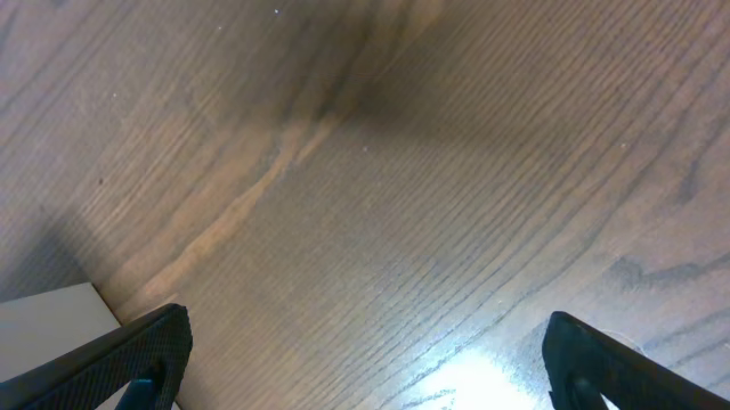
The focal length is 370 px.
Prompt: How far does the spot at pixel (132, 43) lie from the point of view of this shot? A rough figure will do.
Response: about 29 centimeters

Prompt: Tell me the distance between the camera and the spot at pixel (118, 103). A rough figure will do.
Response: about 29 centimeters

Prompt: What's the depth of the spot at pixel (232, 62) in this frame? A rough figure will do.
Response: about 27 centimeters

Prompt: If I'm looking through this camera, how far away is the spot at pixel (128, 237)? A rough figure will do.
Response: about 29 centimeters

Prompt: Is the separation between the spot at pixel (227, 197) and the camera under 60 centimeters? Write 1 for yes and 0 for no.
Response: 1

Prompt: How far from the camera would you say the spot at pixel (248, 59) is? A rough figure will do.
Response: about 27 centimeters

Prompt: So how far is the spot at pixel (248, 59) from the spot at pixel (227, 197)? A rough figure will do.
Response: about 10 centimeters

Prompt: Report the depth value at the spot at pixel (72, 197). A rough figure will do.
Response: about 30 centimeters

